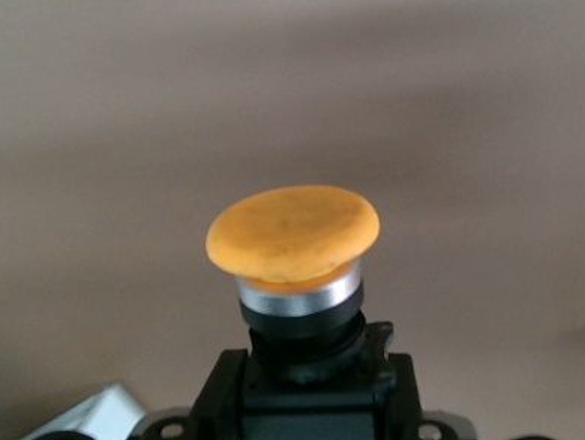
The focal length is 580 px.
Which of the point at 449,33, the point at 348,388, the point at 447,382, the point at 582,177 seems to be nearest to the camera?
the point at 348,388

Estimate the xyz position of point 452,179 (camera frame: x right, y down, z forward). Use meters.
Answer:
(0.119, -0.030, 0.423)

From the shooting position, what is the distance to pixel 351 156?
0.427m

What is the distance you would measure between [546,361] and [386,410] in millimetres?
401

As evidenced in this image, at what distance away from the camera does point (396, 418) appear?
12.6cm

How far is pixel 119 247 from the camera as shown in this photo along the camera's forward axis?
0.487 meters

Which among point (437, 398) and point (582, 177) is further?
point (437, 398)

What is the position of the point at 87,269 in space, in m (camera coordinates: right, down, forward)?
(-0.166, 0.040, 0.500)

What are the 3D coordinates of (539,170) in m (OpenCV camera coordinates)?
(0.182, -0.036, 0.410)

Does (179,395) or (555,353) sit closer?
(555,353)

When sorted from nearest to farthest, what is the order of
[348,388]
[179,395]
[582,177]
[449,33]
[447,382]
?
[348,388]
[449,33]
[582,177]
[447,382]
[179,395]

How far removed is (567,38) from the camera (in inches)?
14.51

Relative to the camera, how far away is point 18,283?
51.5cm

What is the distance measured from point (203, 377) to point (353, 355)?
16.35 inches

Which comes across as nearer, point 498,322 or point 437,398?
point 498,322

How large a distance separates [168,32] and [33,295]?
0.257 metres

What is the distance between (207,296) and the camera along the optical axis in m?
0.495

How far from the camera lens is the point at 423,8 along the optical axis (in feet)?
1.231

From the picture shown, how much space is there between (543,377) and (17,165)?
0.460 meters

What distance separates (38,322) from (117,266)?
0.096 m

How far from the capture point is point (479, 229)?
43.6 cm

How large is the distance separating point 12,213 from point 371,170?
0.288 m

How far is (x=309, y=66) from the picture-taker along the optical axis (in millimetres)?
404
